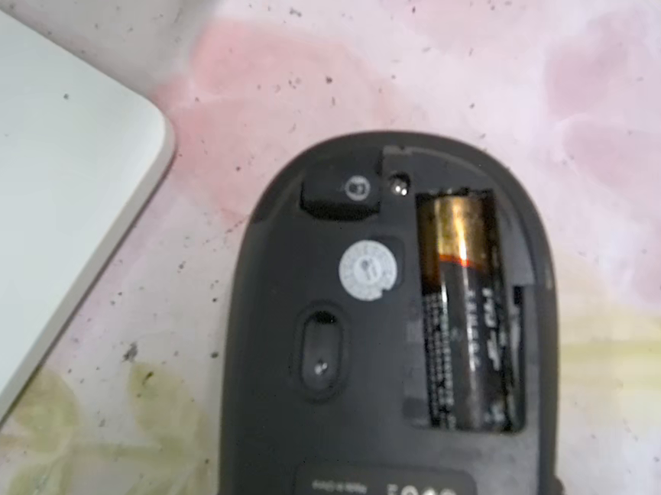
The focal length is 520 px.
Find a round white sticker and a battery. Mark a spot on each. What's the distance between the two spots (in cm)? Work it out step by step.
Round white sticker: pixel (367, 263), depth ≈ 9.4 cm
Battery: pixel (464, 323), depth ≈ 9.1 cm
Offset across the image ≈ 2.0 cm
Depth offset = 9.4 - 9.1 = 0.3 cm
Distance = √(offset across the image² + depth offset²) = √(2.0² + 0.3²) = 2.0 cm
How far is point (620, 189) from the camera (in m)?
0.119
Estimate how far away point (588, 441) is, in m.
0.107
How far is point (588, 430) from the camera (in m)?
0.108
